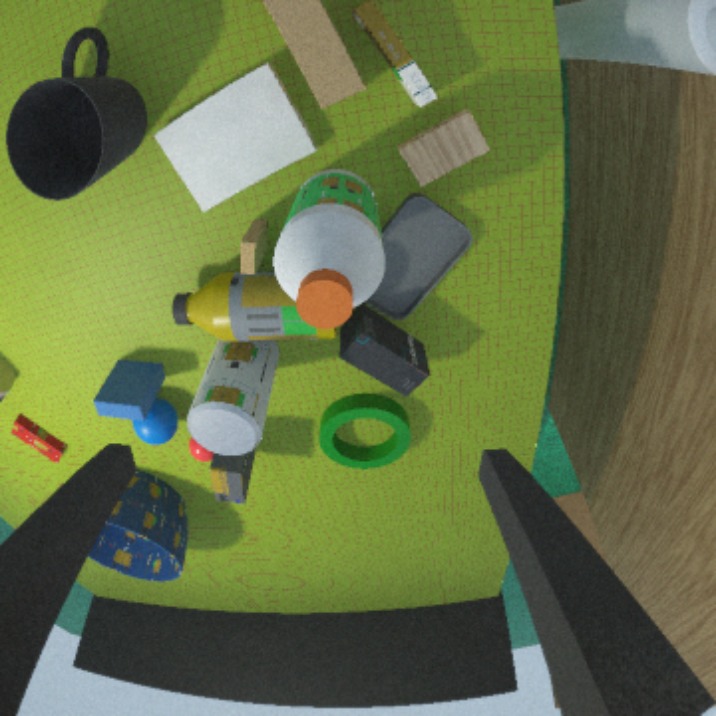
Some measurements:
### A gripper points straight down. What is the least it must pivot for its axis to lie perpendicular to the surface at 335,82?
0°.

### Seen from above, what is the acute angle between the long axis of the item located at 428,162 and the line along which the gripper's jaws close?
34°.

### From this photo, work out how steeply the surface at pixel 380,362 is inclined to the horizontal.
0°.

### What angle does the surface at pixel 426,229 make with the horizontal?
0°.

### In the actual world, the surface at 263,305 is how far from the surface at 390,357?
12.2 centimetres.

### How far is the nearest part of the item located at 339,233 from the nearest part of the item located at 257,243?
2.5 centimetres.

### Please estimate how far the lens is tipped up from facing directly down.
38°.

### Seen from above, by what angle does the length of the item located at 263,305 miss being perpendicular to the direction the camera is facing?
1°.

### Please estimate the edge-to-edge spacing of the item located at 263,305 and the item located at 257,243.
1.1 centimetres.

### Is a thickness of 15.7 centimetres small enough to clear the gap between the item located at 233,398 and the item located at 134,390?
Nope.

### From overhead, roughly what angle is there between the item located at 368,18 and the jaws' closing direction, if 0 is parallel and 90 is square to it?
55°.

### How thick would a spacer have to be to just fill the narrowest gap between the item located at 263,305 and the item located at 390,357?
1.0 centimetres.

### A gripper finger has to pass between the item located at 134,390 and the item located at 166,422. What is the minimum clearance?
1.8 centimetres.

